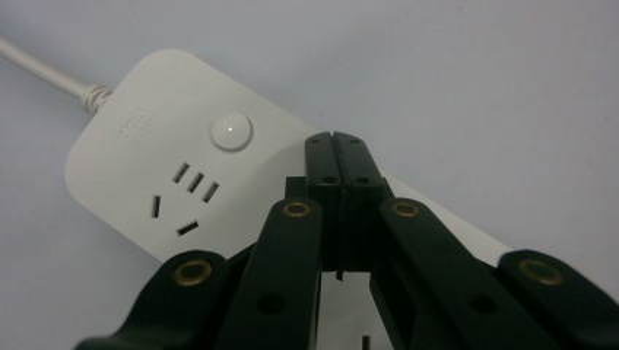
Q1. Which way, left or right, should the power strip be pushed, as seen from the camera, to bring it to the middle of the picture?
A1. Right

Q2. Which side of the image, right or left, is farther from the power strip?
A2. Right

